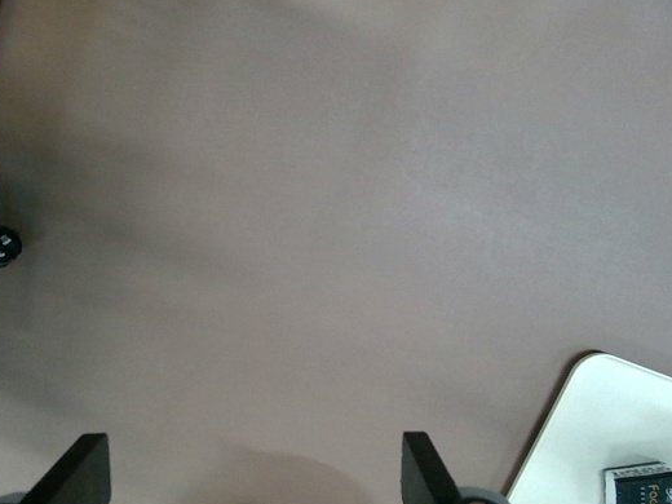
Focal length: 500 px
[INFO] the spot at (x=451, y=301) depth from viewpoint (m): 0.530
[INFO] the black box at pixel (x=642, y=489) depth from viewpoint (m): 0.539
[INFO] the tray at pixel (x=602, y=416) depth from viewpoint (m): 0.550
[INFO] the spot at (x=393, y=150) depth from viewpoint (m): 0.505
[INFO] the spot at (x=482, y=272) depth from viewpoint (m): 0.526
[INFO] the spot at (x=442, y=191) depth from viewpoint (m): 0.512
